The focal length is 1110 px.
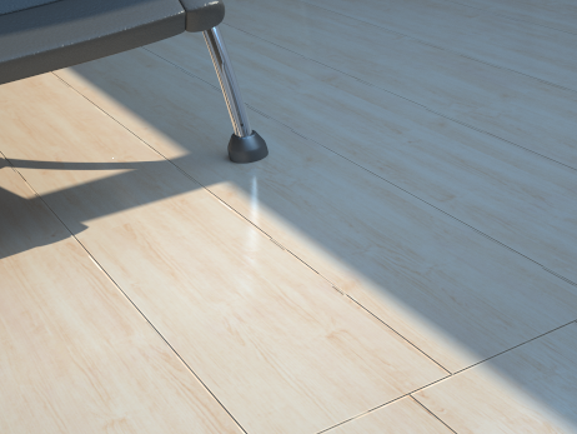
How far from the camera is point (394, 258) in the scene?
1630 millimetres

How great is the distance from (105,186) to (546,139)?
0.80 m

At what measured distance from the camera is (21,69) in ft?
5.44

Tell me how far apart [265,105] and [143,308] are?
0.83m

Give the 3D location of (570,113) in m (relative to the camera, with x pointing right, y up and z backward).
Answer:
(0.52, 0.19, -2.05)

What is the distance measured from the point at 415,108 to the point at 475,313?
802mm

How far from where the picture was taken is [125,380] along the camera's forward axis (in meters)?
1.43

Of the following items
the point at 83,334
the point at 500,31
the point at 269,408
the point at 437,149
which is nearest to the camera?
the point at 269,408

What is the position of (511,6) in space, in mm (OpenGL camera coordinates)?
(563, 528, -2759)

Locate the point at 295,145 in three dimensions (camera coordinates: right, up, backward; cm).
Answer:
(1, 13, -209)

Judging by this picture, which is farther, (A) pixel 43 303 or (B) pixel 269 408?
(A) pixel 43 303

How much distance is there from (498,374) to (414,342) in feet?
0.43

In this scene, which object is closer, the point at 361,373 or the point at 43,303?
the point at 361,373

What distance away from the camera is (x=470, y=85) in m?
2.26

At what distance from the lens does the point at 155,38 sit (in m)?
1.75

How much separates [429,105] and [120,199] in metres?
0.65

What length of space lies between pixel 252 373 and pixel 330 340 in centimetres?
11

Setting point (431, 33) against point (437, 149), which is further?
point (431, 33)

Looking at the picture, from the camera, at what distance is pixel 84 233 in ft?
6.10

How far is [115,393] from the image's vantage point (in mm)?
1407

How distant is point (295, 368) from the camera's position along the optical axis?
4.60 ft

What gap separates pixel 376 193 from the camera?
1.85 m

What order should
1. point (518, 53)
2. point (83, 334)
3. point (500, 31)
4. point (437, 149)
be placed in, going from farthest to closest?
point (500, 31) → point (518, 53) → point (437, 149) → point (83, 334)
